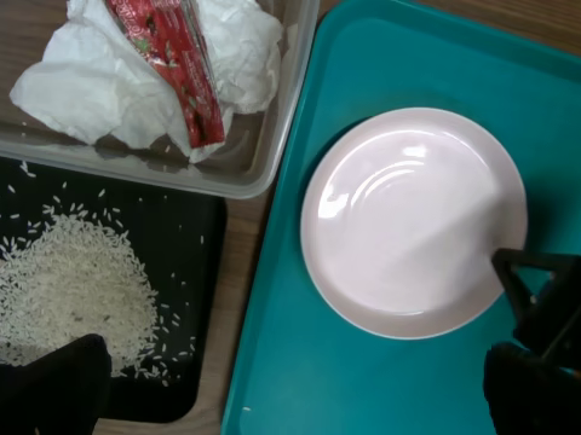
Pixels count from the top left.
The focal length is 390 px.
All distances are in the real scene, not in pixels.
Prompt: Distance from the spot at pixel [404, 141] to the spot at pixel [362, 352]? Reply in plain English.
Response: The spot at pixel [362, 352] and the spot at pixel [404, 141] are 18.4 cm apart.

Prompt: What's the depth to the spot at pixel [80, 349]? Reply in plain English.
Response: Relative to the camera, the spot at pixel [80, 349] sits at a depth of 8.4 cm.

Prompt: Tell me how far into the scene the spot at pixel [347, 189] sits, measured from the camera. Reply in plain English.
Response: The camera is separated from the spot at pixel [347, 189] by 32.0 cm.

